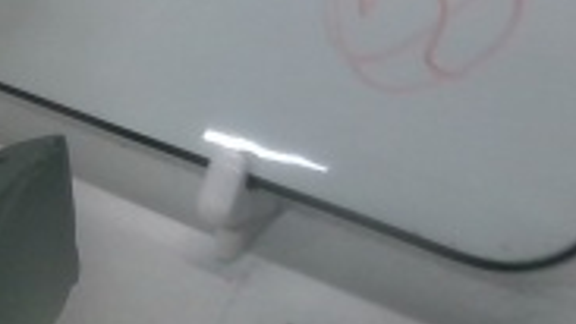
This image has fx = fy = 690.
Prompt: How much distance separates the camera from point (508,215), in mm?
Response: 176 mm.

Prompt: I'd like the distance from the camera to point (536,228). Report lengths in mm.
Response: 173 mm.

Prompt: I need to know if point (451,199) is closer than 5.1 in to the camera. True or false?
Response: False.

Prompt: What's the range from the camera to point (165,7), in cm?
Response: 22.3 cm.

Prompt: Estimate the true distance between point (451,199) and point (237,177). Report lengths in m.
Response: 0.062 m.

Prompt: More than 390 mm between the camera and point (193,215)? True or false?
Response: False.

